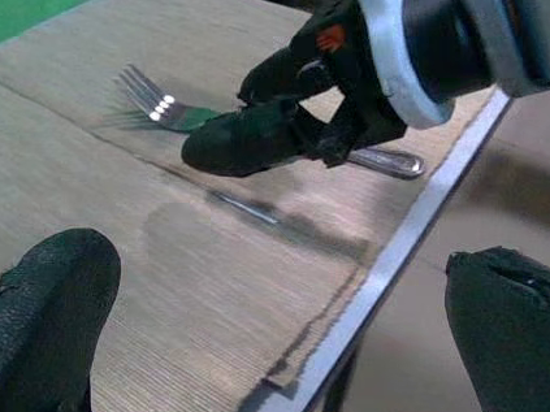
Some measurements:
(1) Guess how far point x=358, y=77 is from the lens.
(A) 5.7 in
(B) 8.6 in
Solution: (B)
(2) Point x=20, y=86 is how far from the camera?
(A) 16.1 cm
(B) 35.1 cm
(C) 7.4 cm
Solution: (B)
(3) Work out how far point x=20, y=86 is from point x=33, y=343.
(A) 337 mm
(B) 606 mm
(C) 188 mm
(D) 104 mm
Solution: (A)
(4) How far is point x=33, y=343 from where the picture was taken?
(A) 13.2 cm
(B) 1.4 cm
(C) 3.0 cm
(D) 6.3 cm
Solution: (D)
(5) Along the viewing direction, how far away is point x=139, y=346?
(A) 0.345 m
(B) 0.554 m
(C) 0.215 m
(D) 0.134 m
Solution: (C)
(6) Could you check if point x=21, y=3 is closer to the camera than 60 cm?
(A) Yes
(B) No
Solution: (A)
